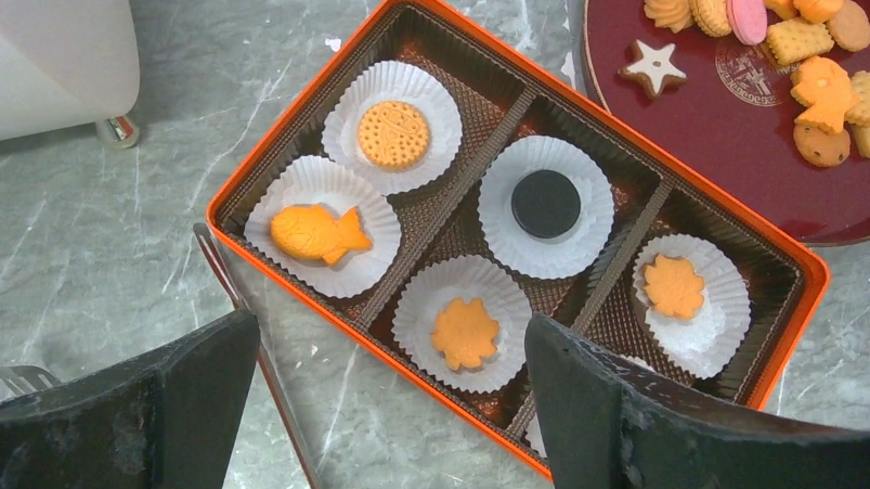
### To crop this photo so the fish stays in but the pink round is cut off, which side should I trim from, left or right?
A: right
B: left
A: right

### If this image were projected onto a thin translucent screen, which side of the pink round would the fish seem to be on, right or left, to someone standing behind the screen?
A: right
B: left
A: right

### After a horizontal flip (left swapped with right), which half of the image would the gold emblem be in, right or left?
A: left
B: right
A: left

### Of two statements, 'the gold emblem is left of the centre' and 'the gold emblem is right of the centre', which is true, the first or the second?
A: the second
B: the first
A: the second

